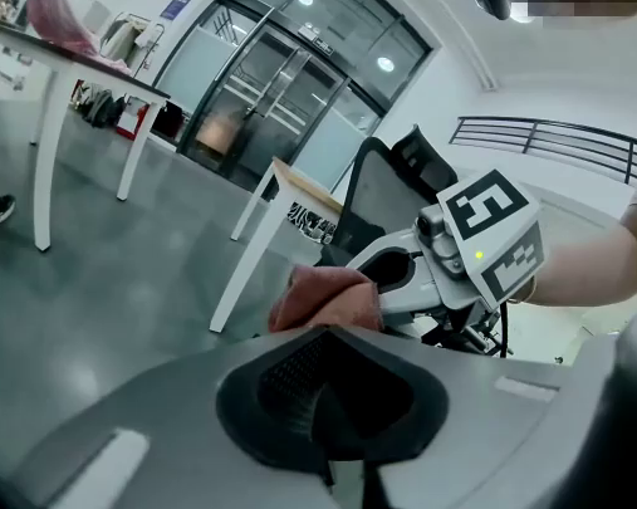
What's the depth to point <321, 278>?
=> Around 5.9 inches.
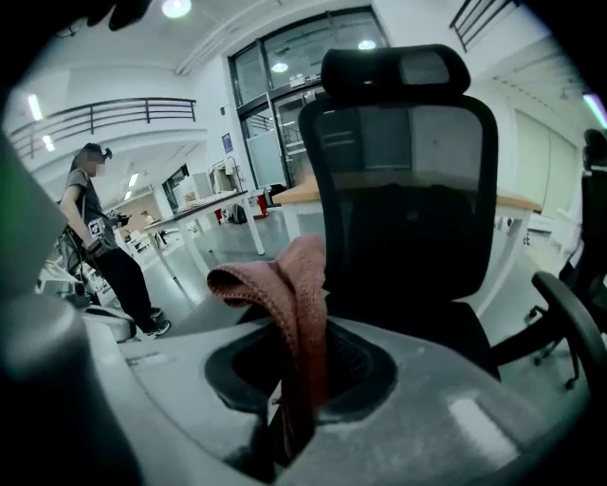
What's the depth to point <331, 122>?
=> Around 11.2 inches.
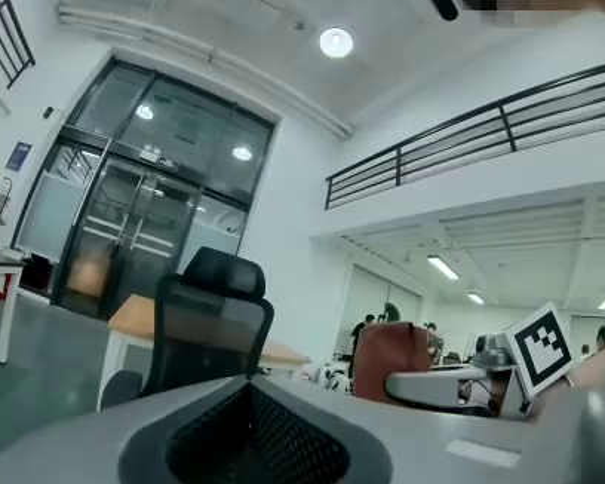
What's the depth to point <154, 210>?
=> Around 109.2 inches.
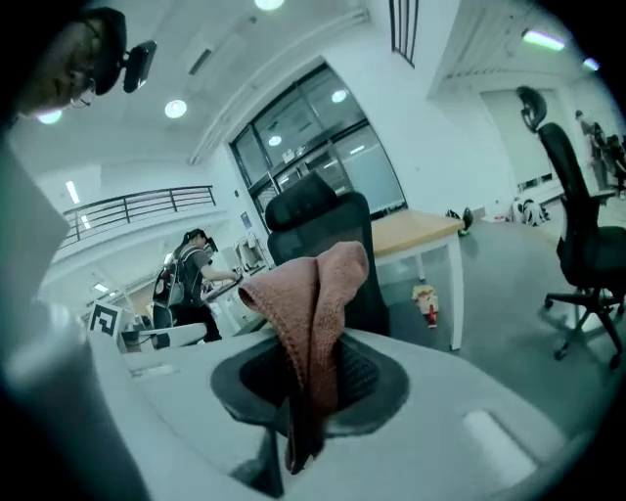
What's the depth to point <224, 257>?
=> Around 158.9 inches.
